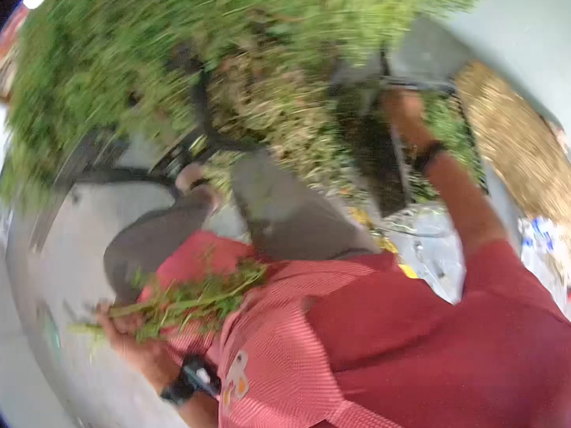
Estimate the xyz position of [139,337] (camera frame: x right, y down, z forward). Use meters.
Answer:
(-0.210, 0.166, 0.261)

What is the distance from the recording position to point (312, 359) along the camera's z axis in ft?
0.605

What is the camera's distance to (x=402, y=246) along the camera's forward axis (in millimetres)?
908

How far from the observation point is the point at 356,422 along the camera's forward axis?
4.79 inches

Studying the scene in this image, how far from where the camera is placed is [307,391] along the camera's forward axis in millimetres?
160

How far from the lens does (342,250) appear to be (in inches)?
15.47

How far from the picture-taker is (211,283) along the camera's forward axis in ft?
1.089

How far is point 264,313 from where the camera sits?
287mm

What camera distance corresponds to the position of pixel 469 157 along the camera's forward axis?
624mm

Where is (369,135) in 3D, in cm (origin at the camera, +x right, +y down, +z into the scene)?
(33.2, -31.9, 89.6)

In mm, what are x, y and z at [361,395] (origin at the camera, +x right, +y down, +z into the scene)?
(53, 137, 137)

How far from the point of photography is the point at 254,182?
0.457m
